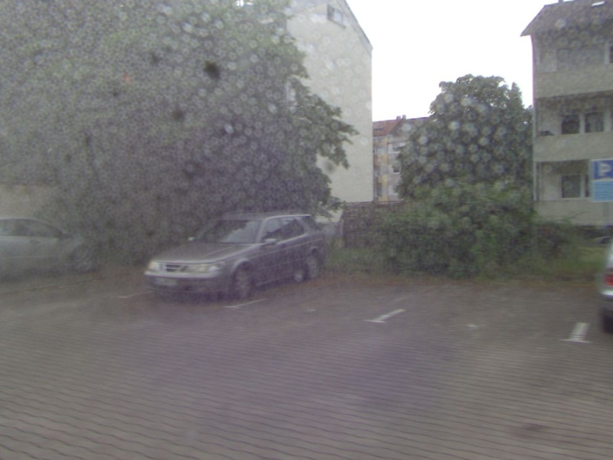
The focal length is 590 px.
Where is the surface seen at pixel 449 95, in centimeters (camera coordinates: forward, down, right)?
(5265, -1141, 1249)

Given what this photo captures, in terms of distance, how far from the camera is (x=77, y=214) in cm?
1739

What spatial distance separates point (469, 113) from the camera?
5173 cm

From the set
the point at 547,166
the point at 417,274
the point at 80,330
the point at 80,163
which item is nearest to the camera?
the point at 80,330

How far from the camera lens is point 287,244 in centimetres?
1180

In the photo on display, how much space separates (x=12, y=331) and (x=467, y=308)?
657 centimetres

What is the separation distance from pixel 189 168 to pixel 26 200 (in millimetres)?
5413

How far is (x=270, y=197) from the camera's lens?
17656 millimetres

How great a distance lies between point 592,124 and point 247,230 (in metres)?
20.9

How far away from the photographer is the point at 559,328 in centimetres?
779

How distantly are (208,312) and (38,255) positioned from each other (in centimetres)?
635

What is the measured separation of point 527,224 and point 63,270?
11.4m

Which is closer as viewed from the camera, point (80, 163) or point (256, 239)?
point (256, 239)

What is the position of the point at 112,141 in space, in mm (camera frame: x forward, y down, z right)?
(14966, -2172, -4985)

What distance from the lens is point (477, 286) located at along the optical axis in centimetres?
1156

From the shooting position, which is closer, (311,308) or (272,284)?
(311,308)

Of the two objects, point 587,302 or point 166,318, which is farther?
point 587,302

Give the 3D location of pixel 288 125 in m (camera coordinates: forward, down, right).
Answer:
(15.50, -2.62, -0.49)

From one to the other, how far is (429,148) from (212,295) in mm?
45354

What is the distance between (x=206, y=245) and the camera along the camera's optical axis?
10.8 meters

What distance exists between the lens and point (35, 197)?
17.0 m

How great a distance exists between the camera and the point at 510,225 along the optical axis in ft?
40.4

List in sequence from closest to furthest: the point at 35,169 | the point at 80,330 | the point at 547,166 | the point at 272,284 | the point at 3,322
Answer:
1. the point at 80,330
2. the point at 3,322
3. the point at 272,284
4. the point at 35,169
5. the point at 547,166
